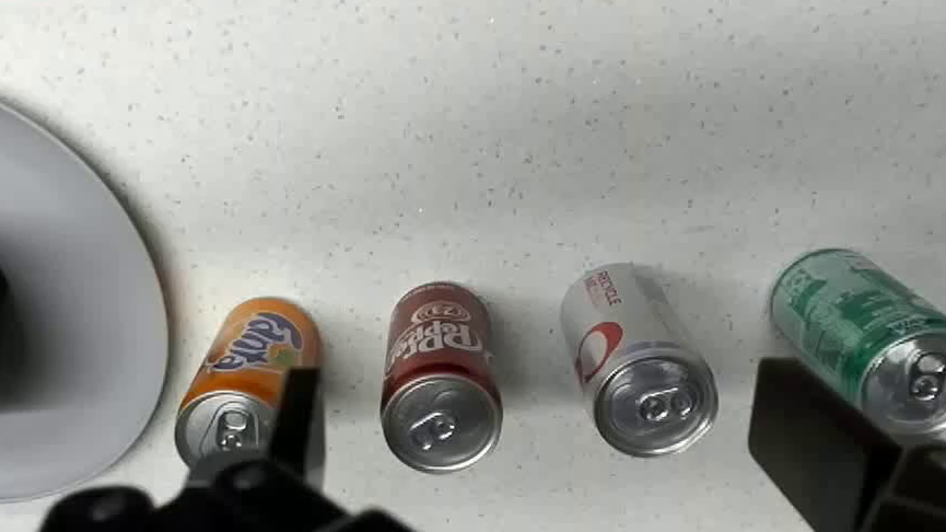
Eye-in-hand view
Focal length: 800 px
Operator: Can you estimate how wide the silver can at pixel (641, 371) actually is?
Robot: 0.051 metres
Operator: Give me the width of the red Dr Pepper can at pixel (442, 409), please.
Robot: 0.049 metres
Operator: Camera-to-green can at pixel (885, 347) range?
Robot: 0.339 metres
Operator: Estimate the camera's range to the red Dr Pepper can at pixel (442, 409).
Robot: 0.360 metres
